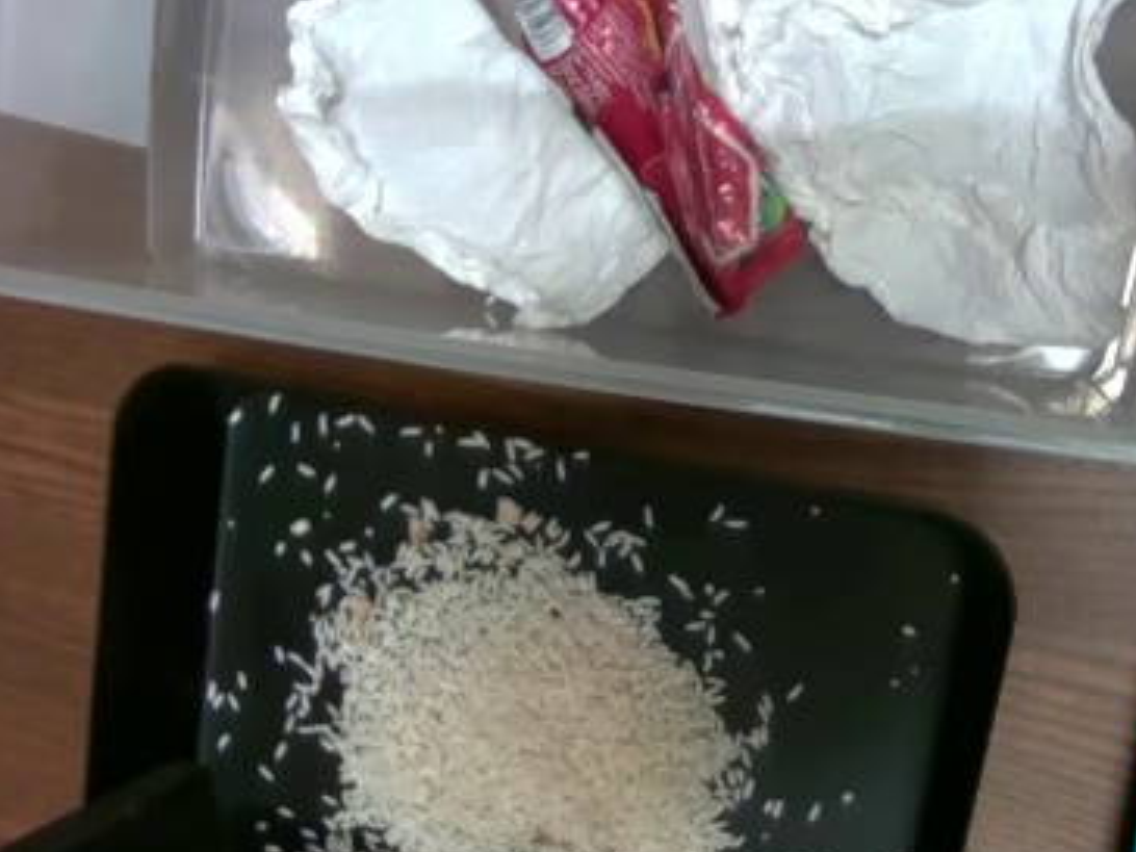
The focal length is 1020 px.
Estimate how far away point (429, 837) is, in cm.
34.1
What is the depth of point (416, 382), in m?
0.327
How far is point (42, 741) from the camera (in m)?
0.378
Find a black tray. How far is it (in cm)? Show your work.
Location: (862, 569)
Edges: (101, 654), (964, 824)
Size in pixels = sqrt((964 - 101)^2 + (824 - 654)^2) = 880 px
Physical size: about 27.5 cm
Depth = focal length * physical size / size in pixels = 1020 * 27.5 / 880 = 31.9 cm
